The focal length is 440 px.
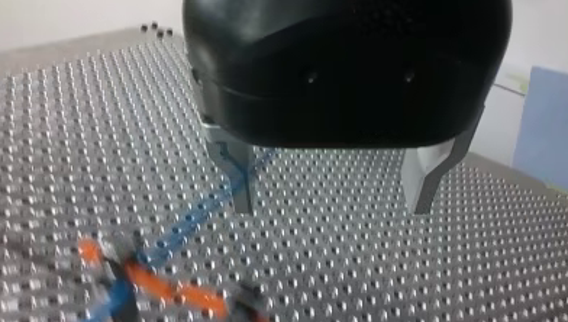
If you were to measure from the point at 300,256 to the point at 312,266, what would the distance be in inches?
0.50

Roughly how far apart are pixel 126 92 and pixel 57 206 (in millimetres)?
226

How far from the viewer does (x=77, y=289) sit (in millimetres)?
276

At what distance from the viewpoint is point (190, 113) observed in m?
0.526

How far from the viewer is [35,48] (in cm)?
55.6

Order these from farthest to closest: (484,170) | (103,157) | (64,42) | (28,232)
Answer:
(484,170)
(64,42)
(103,157)
(28,232)

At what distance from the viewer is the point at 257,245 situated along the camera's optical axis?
35.7cm

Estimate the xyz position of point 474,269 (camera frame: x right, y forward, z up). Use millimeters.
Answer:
(181, 412, -103)

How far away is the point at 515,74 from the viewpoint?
107.7 cm

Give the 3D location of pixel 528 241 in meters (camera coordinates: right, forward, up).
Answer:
(0.275, 0.489, -0.091)

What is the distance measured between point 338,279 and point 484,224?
9.24 inches

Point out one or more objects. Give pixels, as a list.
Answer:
- blue cable (203, 212)

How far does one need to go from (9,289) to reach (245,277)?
14.7cm

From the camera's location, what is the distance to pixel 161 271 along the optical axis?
1.002 ft

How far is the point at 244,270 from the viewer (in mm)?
328

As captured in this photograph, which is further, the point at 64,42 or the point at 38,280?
the point at 64,42

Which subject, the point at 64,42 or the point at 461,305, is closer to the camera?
the point at 461,305

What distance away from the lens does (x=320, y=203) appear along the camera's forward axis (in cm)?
43.5
